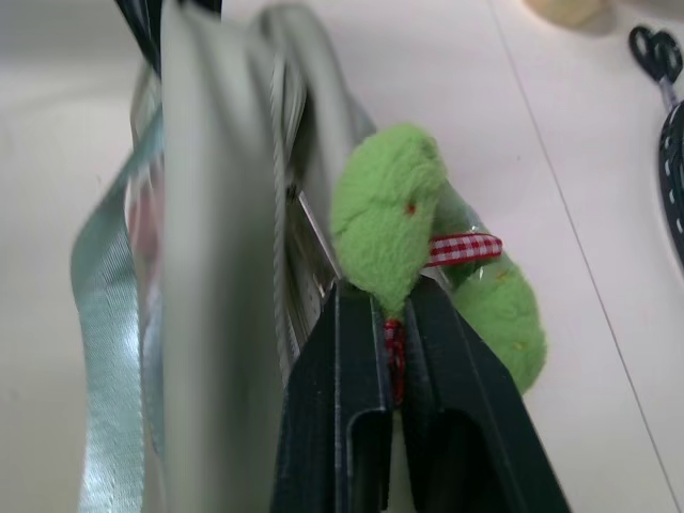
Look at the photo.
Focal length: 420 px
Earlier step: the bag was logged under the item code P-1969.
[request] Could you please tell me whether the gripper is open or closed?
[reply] The gripper is closed, or nearly so, with its jaws pinched together.
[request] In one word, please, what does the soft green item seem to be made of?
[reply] Fabric
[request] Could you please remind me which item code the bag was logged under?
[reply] The bag was logged under item code P-1969.
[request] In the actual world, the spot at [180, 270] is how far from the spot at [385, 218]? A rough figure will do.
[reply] Close to 43 millimeters.
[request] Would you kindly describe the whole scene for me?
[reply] A dark gripper is holding a fuzzy green item with a red and white checked ribbon, next to a pale bag with a cord and a shiny light-blue ribbon. The bag sits on a white surface with a thin dark seam. Dark-handled scissors and part of a beige object are visible near the top right.
